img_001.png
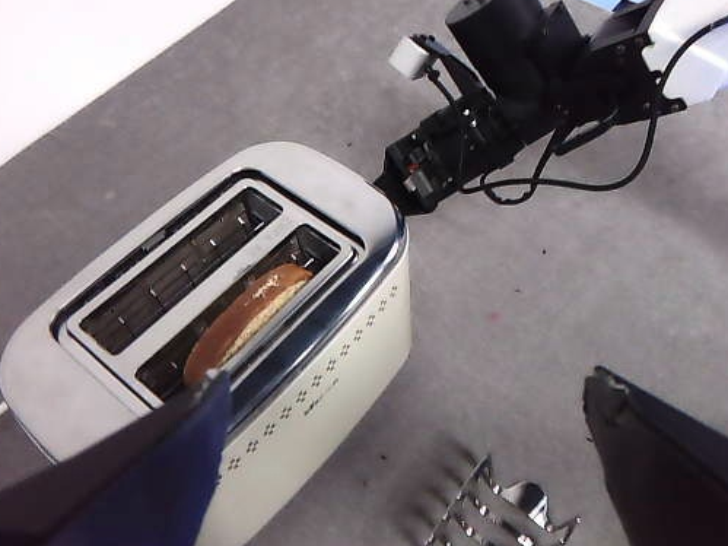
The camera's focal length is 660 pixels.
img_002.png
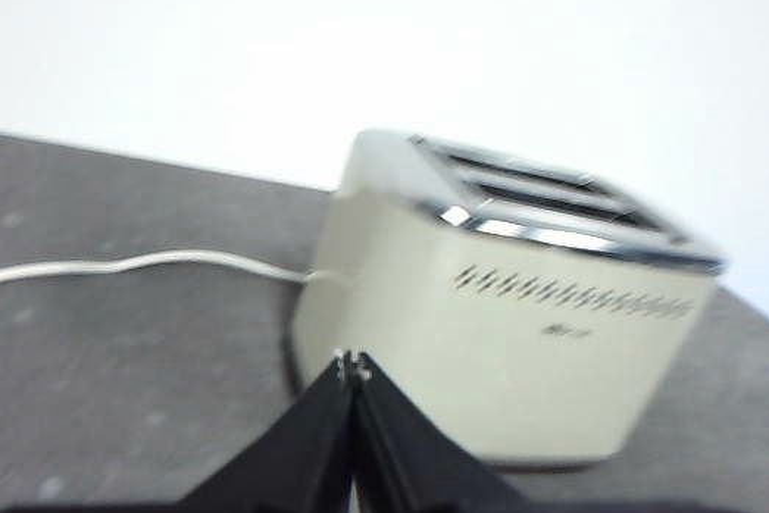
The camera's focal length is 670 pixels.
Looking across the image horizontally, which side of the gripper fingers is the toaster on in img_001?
Left.
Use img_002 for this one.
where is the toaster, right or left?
Right.
